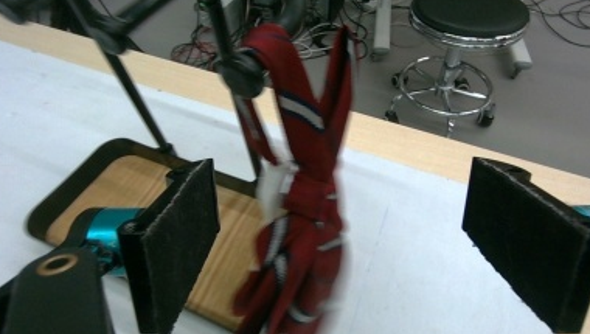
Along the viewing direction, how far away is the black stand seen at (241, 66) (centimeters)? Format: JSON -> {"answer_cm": 8.8}
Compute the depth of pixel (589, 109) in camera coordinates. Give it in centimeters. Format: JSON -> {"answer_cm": 125.2}
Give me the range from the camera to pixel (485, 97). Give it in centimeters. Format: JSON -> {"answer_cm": 114.0}
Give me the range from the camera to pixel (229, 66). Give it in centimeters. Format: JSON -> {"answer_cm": 8.9}
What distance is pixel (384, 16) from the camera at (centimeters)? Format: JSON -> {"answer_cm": 156.2}
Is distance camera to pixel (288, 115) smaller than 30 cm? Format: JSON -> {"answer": true}
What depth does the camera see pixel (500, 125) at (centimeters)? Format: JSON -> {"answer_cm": 120.7}
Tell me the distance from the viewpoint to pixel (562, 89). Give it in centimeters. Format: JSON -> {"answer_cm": 132.7}
